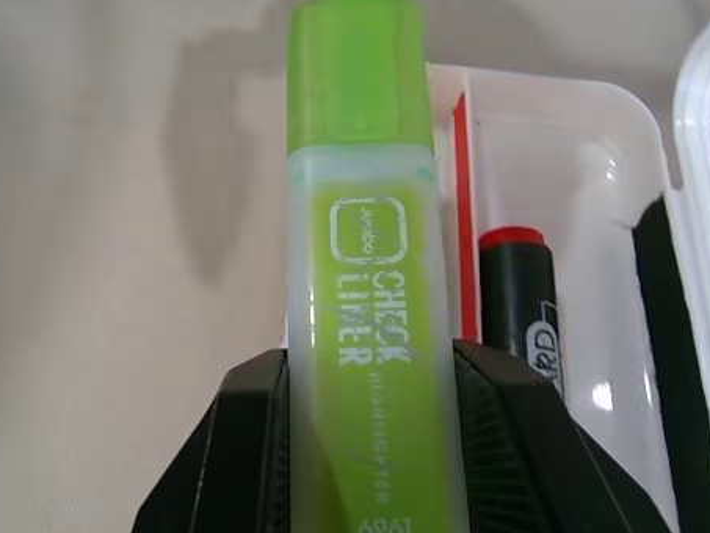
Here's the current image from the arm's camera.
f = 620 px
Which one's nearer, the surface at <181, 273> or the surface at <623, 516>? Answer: The surface at <623, 516>.
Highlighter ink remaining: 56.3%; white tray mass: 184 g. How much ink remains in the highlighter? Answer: The highlighter has 56.3% of its ink remaining.
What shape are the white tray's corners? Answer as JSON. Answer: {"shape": "rounded"}
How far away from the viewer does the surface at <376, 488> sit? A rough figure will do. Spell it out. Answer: Eight centimetres.
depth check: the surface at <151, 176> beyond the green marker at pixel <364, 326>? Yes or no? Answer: Yes.
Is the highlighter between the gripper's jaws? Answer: Yes, the highlighter is between the gripper's jaws.
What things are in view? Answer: A green highlighter, black gripper jaws, a white tray and a black marker with a red end are in view, on a pale surface.
